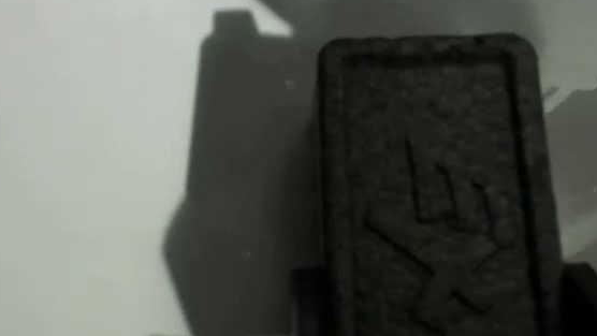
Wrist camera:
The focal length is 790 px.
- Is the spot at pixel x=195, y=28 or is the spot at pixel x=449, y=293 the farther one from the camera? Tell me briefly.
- That would be the spot at pixel x=195, y=28.
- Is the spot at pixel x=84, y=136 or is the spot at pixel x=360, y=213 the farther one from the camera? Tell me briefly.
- That would be the spot at pixel x=84, y=136.
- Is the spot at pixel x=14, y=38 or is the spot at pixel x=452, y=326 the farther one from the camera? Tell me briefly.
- That would be the spot at pixel x=14, y=38.
